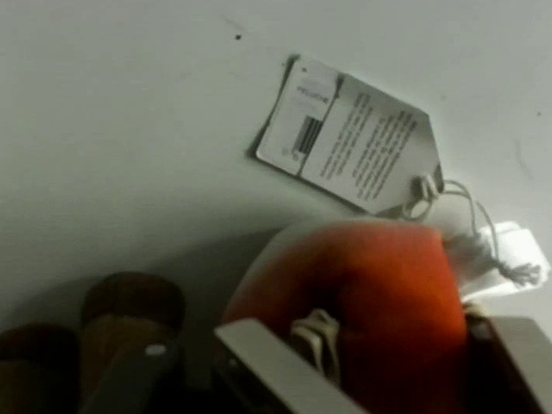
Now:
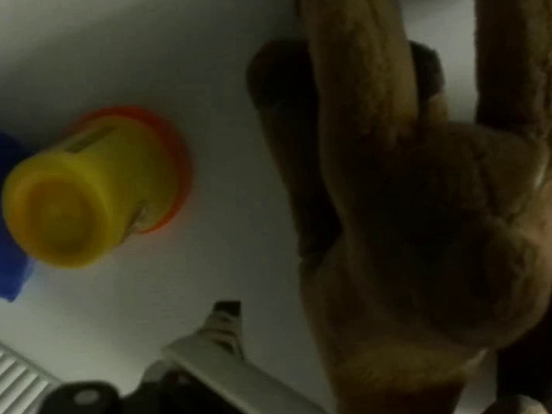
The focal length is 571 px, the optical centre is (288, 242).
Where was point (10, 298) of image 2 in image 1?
out of view
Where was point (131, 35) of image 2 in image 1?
out of view
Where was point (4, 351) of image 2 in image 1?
out of view
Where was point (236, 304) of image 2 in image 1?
on the gripper
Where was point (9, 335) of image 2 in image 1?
out of view
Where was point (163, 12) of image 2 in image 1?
out of view
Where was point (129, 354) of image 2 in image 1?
out of view
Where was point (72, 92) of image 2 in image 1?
out of view
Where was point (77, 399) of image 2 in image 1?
on the gripper
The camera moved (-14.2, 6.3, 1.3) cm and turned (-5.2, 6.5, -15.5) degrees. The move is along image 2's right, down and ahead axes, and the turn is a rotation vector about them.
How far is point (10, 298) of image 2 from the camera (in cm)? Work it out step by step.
Match in image 1: out of view, so can't triangulate
Estimated depth ≈ 25.4 cm
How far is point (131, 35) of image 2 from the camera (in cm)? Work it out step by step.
Match in image 1: out of view, so can't triangulate
Estimated depth ≈ 21.1 cm
